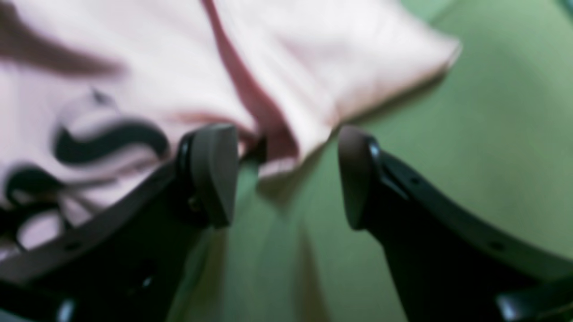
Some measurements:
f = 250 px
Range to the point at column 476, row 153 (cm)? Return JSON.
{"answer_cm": 19.4}
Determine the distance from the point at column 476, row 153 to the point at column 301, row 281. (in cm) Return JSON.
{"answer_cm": 16.8}
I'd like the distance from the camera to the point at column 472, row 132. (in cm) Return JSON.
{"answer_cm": 19.8}
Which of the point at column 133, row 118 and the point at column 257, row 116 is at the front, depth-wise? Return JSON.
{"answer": "point at column 133, row 118"}
